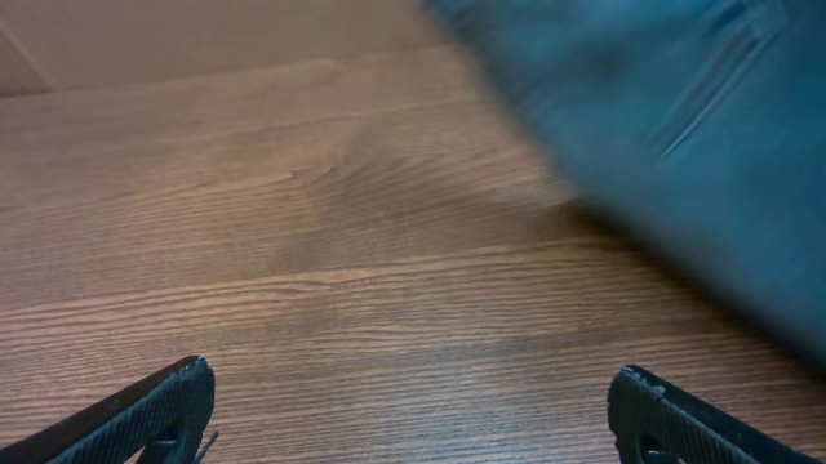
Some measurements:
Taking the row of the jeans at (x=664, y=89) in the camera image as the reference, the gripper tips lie below it.
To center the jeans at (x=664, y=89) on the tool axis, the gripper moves 4.7 inches to the right and 1.8 inches up.
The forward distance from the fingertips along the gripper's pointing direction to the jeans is 5.4 inches.
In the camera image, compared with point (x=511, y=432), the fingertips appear higher.
